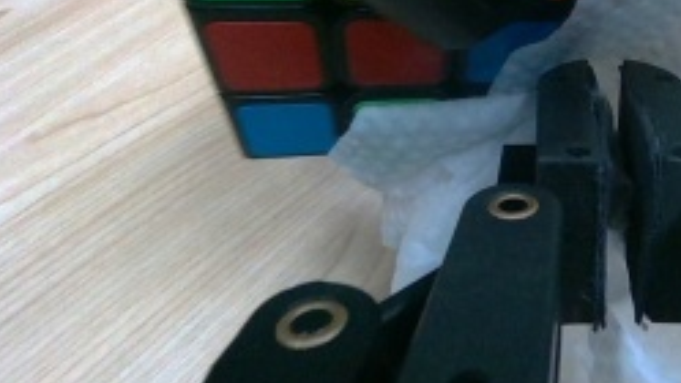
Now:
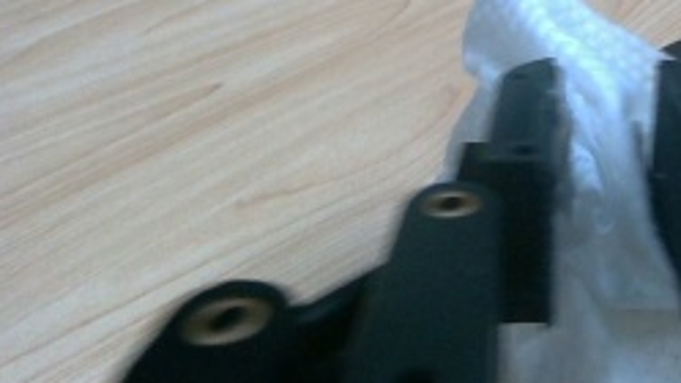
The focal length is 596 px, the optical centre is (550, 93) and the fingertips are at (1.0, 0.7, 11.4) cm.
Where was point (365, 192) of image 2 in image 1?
[188, 100]
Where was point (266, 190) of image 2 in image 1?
[67, 116]
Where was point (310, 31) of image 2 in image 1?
out of view
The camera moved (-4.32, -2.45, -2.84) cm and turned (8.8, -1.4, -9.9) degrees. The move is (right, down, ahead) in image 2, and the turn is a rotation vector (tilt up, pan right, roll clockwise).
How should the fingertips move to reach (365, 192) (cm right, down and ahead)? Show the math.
In image 1: (188, 100)
Lens distortion: small
Corrected for the turn = (188, 100) rotated by (-8.8, 1.4, 9.9) degrees = (202, 130)
Shift in x = 202 - 365 = -163 px
Pixels from centre = 202 - 550 = -348 px
Depth = (focal length · move right - pixels from centre · move ahead) / shift = (596 · (-4.32) - (-348) · (-2.84)) / (-163) = (-2574.72 - 988.32) / (-163) = -3563.04 / (-163) = 21.9 cm
Right of the camera = (x - centre x) · depth / focal length = (365 - 550) · 21.9 / 596 = -6.8 cm
Down from the camera = (y - centre y) · depth / focal length = (192 - 93) · 21.9 / 596 = 3.6 cm
Offset = (right, down, depth) - fingertips = (-6.8, 3.6, 21.9) - (1.0, 0.7, 11.4) = (-7.8, 2.9, 10.5) cm
Is that point where the fingertips would close? no
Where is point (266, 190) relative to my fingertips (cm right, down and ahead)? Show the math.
In image 1: (67, 116)
Lens distortion: small
Corrected for the turn = (67, 116) rotated by (-8.8, 1.4, 9.9) degrees = (83, 125)
Shift in x = 83 - 266 = -183 px
Pixels from centre = 83 - 550 = -467 px
Depth = (focal length · move right - pixels from centre · move ahead) / shift = (596 · (-4.32) - (-467) · (-2.84)) / (-183) = (-2574.72 - 1326.28) / (-183) = -3901 / (-183) = 21.3 cm
Right of the camera = (x - centre x) · depth / focal length = (266 - 550) · 21.3 / 596 = -10.1 cm
Down from the camera = (y - centre y) · depth / focal length = (190 - 93) · 21.3 / 596 = 3.5 cm
Offset = (right, down, depth) - fingertips = (-10.1, 3.5, 21.3) - (1.0, 0.7, 11.4) = (-11.1, 2.8, 9.9) cm
Is that point where the fingertips would close? no
